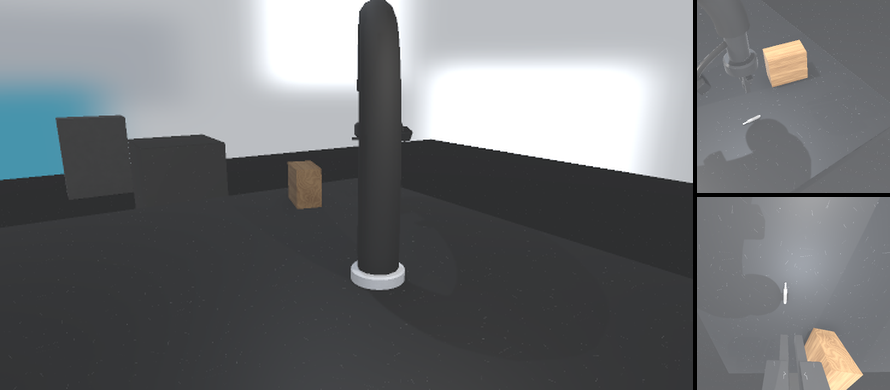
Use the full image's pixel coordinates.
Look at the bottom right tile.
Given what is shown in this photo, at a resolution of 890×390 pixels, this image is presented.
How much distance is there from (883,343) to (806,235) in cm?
39.6

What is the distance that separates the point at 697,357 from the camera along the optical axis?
119.1cm

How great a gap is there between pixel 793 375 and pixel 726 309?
59.59 inches

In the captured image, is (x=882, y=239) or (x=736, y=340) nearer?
(x=882, y=239)

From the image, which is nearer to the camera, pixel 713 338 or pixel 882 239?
pixel 882 239

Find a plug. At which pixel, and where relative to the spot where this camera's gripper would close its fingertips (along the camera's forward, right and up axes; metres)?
[785,294], offset (0.093, -0.017, 0.052)

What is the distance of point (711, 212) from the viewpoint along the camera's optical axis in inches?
5.16

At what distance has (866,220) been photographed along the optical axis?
0.172 metres

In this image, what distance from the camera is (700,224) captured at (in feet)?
0.440

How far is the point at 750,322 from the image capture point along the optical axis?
230 mm

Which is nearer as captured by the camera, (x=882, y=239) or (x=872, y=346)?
(x=882, y=239)

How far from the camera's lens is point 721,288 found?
184mm

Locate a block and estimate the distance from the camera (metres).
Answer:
(832, 359), 0.193 metres

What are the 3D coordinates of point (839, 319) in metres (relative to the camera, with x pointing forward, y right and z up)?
(0.260, 0.122, -0.072)

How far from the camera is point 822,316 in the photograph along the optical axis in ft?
0.819

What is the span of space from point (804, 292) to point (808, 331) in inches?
5.04

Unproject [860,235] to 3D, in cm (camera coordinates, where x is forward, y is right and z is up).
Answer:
(18.0, 11.9, 10.5)

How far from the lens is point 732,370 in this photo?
31.3 centimetres

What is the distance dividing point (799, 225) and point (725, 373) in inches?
92.28
